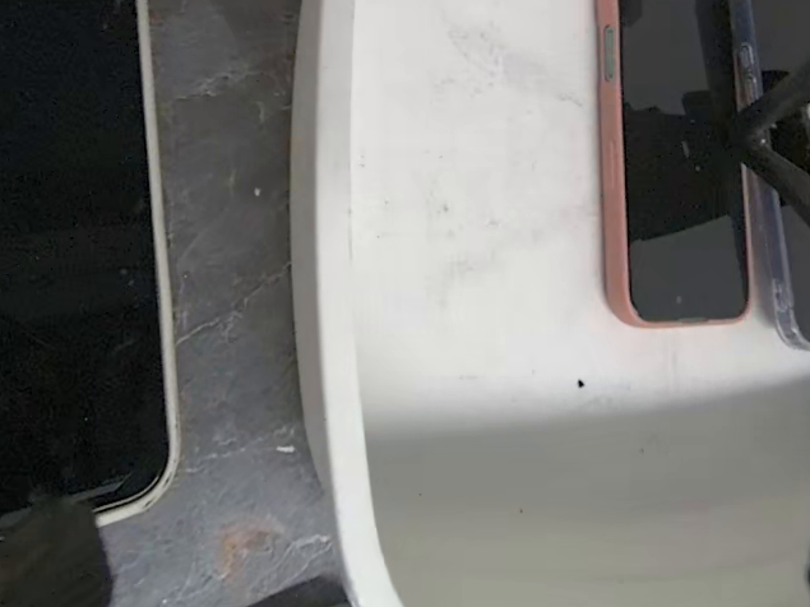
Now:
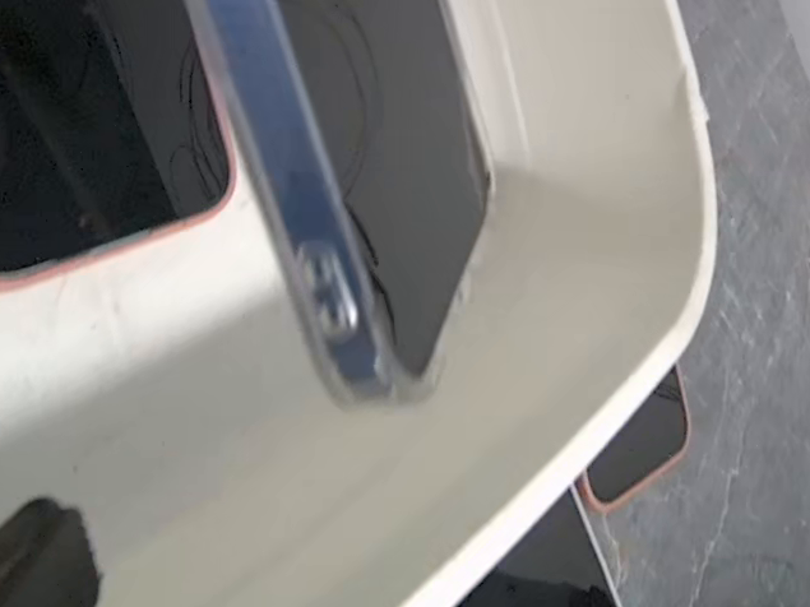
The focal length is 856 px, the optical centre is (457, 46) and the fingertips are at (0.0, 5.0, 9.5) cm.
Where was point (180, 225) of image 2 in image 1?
[716, 321]
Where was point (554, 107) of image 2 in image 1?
out of view
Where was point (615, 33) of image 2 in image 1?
out of view
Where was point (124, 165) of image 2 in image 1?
[700, 271]
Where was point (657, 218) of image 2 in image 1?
out of view
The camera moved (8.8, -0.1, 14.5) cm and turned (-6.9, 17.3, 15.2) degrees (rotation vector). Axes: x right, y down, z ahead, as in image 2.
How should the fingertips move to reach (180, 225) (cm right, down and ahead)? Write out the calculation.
Same point in image 1: (716, 321)
Lens distortion: small
Corrected for the turn = (716, 321) rotated by (6.9, -17.3, -15.2) degrees = (494, 162)
Shift in x = 494 - 180 = 314 px
Pixels from centre = 494 - 457 = 37 px
Depth = (focal length * move right - pixels from centre * move ahead) / shift = (856 * 8.8 - 37 * 14.5) / 314 = (7532.8 - 536.5) / 314 = 6996.3 / 314 = 22.3 cm
Right of the camera ~ -7.2 cm
Down from the camera ~ 4.4 cm
Offset = (right, down, depth) - fingertips = (-7.2, 4.4, 22.3) - (0.0, 5.0, 9.5) = (-7.2, -0.6, 12.8) cm
Is that point where the fingertips would close? no
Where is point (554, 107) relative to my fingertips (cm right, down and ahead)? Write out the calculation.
Same point in image 1: out of view, so can't triangulate
Estimated depth ~ 31.2 cm
Right of the camera = (x - centre x) * depth / focal length = (554 - 457) * 31.2 / 856 = 3.5 cm
Down from the camera = (y - centre y) * depth / focal length = (107 - 46) * 31.2 / 856 = 2.2 cm
Offset = (right, down, depth) - fingertips = (3.5, 2.2, 31.2) - (0.0, 5.0, 9.5) = (3.5, -2.8, 21.7) cm
Is that point where the fingertips would close? no
